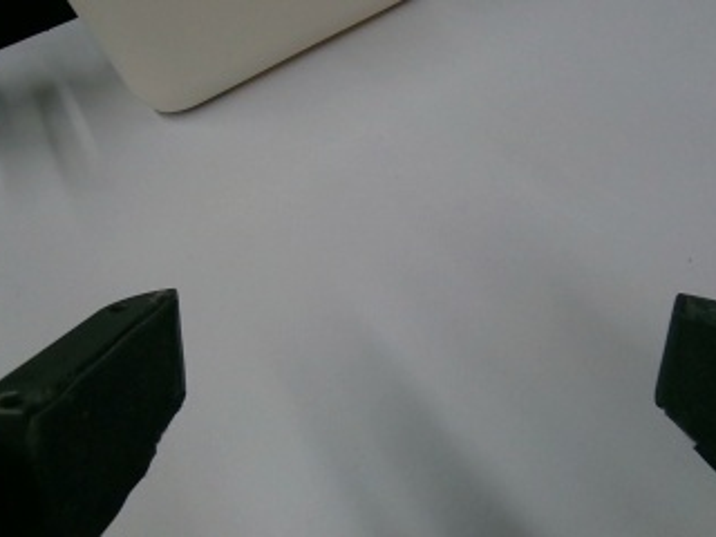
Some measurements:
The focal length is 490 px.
Nearer to camera: the surface at (222, 238), or the surface at (457, 450)?
1. the surface at (457, 450)
2. the surface at (222, 238)
1. the surface at (457, 450)

If I drew a straight line from the surface at (401, 211) to the surface at (236, 193), how long would it be?
1. 3.9in
2. 7.8in
1. 3.9in

Which of the surface at (236, 193) and the surface at (509, 220) is at the greater distance from the camera?
1. the surface at (509, 220)
2. the surface at (236, 193)
2. the surface at (236, 193)

Which of these two is further from the camera: the surface at (401, 211), the surface at (585, 323)?
1. the surface at (401, 211)
2. the surface at (585, 323)
1. the surface at (401, 211)

Let me check the distance from the surface at (585, 323) to the surface at (222, 238).
1. 4.5in
2. 16.8in
3. 7.0in
4. 10.9in
3. 7.0in

Does the gap between the lens and the surface at (368, 468) exceed 16in?
1. Yes
2. No
2. No

